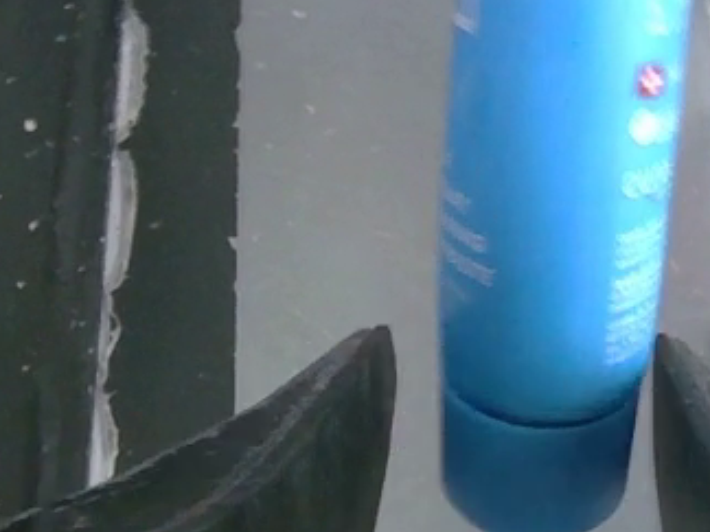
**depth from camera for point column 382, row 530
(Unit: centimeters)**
44 centimeters

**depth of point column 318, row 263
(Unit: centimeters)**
46 centimeters

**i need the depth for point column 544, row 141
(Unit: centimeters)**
10 centimeters

